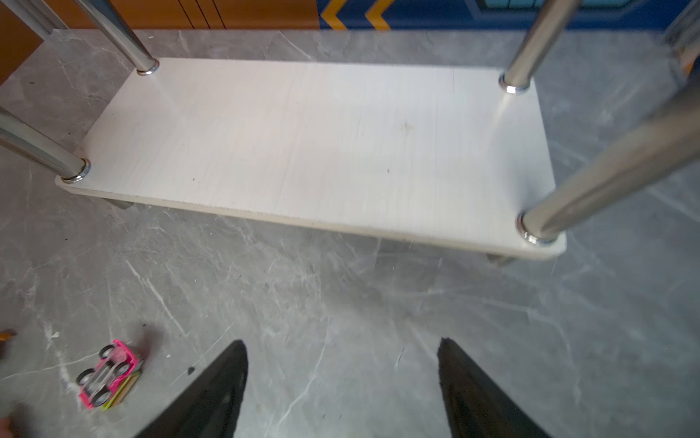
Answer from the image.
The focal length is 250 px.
How far is the pink car at (98, 380) from where the fingertips are?
A) 39 centimetres
B) 26 centimetres
Answer:
B
